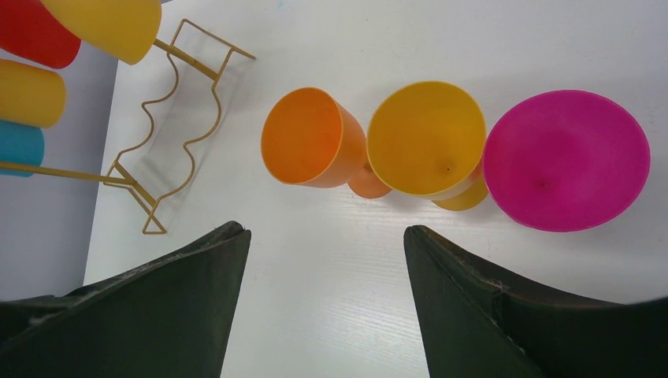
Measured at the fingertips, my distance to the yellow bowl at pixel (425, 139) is 179 millimeters.
